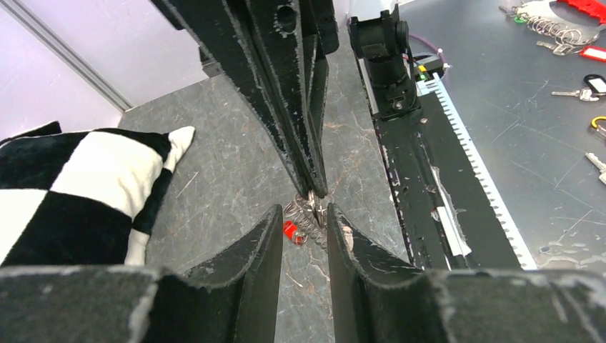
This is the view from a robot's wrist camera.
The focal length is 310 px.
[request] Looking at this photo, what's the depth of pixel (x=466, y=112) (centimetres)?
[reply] Around 49 centimetres.
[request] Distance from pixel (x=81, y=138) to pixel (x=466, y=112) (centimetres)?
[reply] The distance is about 67 centimetres.
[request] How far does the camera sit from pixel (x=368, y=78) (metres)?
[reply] That's 0.61 metres.
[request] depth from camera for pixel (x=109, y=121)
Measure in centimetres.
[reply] 91 centimetres from the camera.
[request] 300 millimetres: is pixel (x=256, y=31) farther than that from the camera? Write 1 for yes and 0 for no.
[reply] 0
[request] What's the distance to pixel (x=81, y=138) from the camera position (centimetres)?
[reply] Its depth is about 56 centimetres.
